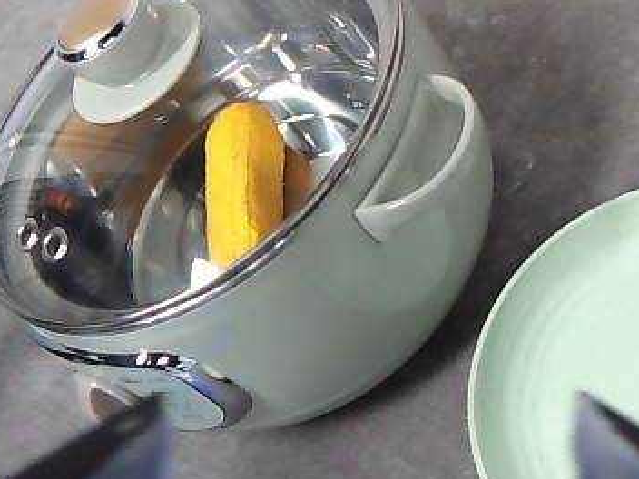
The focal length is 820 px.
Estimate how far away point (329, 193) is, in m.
0.32
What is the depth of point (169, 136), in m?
0.50
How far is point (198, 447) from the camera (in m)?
0.46
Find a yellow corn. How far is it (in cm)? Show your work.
Position in the image: (242, 144)
Edge pixels: (206, 185), (282, 185)
Size in the image = 282 - 206 = 76 px
Real size ~ 4.0 cm
Depth = focal length * real size / size in the image = 820 * 4.0 / 76 = 43.2 cm
